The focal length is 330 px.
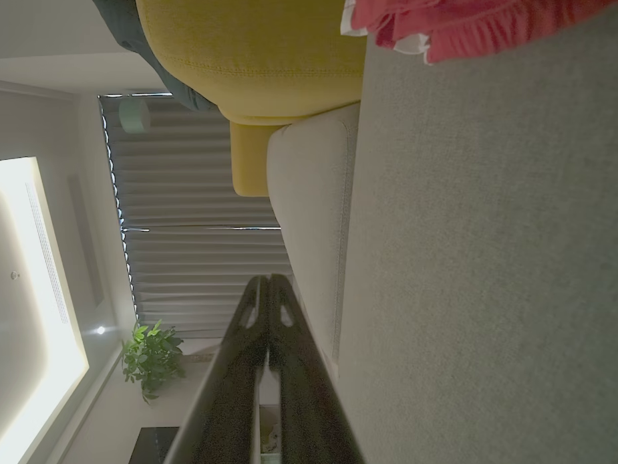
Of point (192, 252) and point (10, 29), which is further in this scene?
point (192, 252)

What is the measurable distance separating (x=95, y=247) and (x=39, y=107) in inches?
62.50

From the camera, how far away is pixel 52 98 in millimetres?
2893

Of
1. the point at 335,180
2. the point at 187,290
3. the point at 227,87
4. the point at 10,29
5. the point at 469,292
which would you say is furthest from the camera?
the point at 187,290

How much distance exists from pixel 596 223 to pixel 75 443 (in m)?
3.94

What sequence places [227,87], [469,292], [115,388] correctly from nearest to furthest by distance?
[469,292], [227,87], [115,388]

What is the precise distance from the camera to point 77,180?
3.28 m

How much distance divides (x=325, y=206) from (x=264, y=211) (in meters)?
3.26

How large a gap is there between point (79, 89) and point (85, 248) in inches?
63.99

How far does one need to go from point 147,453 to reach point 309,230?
2946mm

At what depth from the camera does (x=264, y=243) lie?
13.148ft

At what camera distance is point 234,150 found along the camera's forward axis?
9.194 feet

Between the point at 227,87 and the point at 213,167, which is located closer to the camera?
the point at 227,87

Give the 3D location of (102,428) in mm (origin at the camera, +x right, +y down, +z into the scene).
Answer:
(-2003, 1919, 2809)

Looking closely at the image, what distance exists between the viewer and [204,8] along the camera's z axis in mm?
448

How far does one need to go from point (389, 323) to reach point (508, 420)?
0.408ft

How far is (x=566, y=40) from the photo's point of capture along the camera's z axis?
0.14 meters

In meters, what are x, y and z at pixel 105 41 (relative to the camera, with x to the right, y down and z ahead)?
(-0.995, -0.938, 1.550)

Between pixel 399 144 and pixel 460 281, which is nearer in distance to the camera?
pixel 460 281

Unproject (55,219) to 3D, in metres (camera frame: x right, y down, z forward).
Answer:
(-2.426, -0.132, 2.870)

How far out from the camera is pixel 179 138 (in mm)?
3529

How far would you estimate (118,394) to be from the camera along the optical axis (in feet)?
10.59

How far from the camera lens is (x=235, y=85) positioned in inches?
20.58
